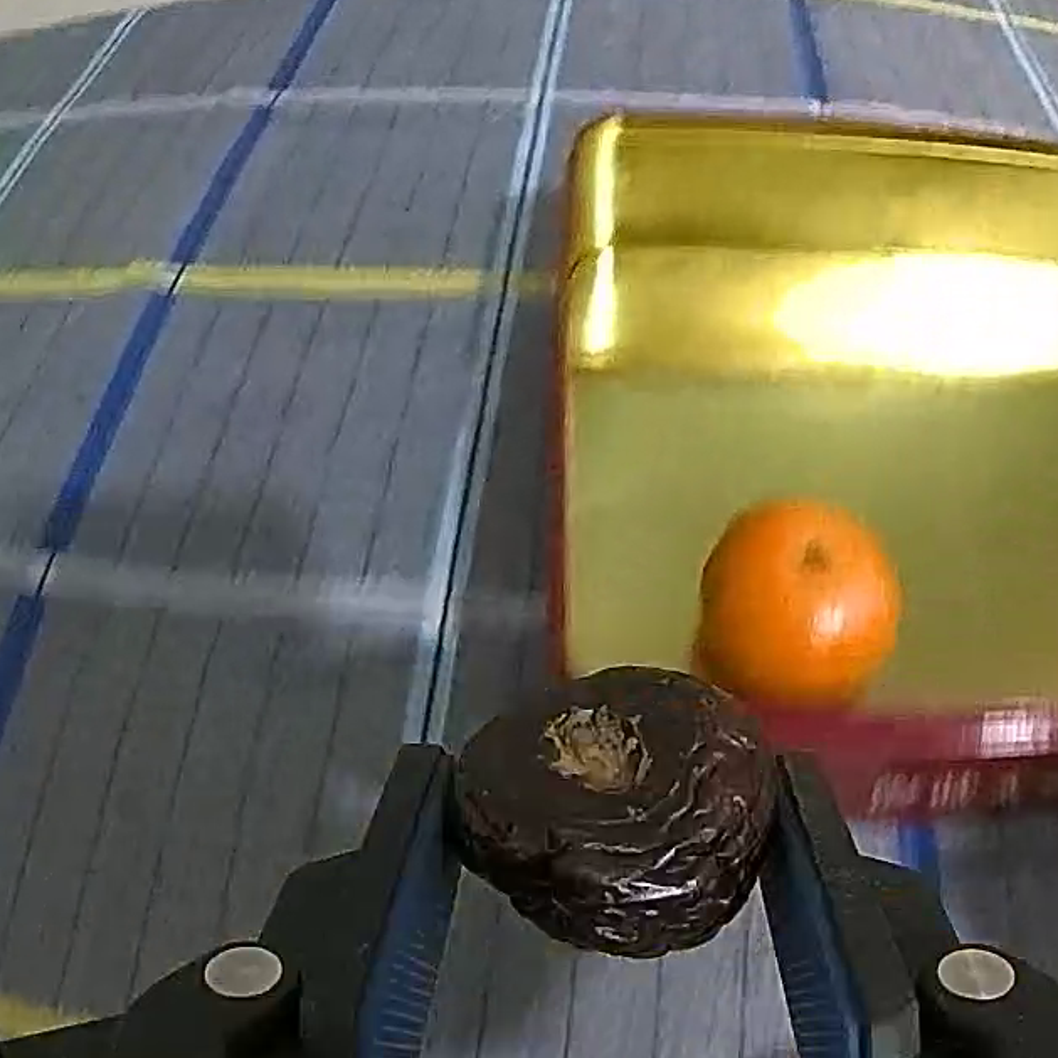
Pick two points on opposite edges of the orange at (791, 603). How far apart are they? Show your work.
Physical size ≈ 4.0 cm
Edge pixels: (702, 598), (899, 609)
Apparent size = √((899 − 702)² + (609 − 598)²) = 197 px
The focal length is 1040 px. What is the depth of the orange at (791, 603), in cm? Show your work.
Depth = focal length × physical size ÷ apparent size = 1040 × 4.0 ÷ 197 = 21.1 cm
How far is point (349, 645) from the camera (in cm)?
22.8
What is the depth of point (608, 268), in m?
0.30
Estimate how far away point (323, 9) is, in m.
0.41
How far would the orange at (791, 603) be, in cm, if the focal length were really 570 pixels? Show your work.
Depth = focal length × physical size ÷ apparent size = 570 × 4.0 ÷ 197 = 11.6 cm
